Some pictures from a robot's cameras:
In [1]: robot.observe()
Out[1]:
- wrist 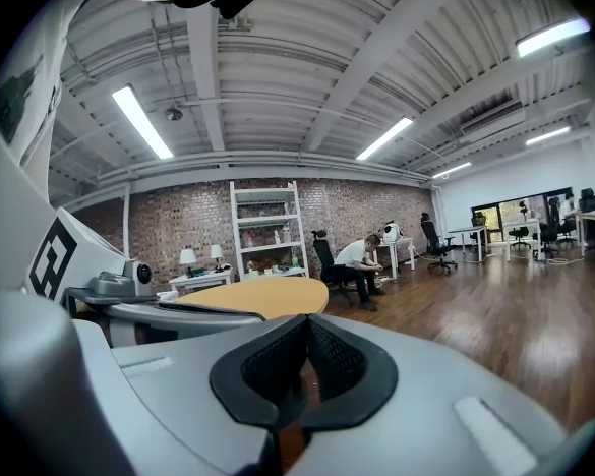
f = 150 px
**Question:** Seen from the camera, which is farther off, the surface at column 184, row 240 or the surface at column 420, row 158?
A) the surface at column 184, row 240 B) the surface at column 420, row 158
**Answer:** B

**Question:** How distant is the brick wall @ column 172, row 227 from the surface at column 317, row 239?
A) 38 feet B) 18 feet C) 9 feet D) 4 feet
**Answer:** C

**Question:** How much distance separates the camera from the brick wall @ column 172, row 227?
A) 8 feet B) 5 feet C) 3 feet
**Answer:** A

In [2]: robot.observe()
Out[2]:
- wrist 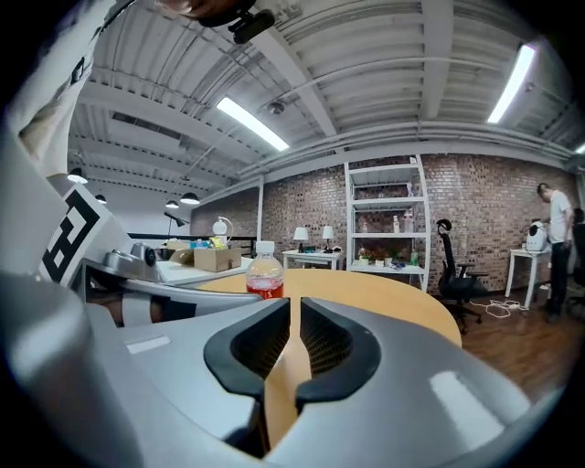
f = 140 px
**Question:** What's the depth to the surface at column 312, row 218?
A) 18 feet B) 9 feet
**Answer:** B

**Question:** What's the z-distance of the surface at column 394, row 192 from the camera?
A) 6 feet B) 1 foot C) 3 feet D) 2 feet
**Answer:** A

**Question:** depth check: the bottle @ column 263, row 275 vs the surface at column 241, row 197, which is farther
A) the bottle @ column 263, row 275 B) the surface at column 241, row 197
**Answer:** B

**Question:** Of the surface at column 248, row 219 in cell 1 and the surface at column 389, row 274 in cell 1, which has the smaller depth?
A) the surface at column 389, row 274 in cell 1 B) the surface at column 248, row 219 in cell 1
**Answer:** B

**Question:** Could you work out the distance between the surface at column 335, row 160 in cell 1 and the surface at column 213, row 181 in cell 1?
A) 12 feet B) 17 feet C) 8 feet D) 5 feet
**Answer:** C

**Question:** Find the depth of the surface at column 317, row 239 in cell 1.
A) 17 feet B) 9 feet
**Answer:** B

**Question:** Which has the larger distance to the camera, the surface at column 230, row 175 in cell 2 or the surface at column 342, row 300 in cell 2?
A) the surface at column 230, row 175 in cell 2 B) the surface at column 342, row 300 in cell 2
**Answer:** A

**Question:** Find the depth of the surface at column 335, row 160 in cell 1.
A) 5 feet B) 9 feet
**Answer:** B

